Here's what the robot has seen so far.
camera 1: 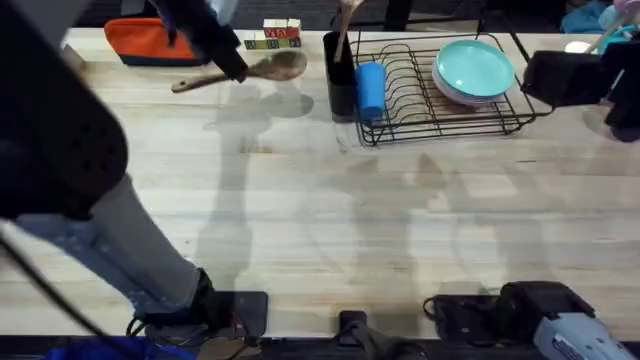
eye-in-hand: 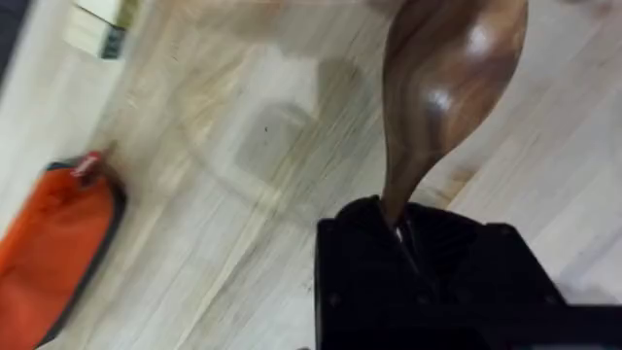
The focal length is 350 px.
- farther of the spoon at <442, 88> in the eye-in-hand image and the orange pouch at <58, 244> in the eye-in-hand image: the orange pouch
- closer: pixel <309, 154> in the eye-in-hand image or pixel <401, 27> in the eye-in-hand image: pixel <401, 27> in the eye-in-hand image
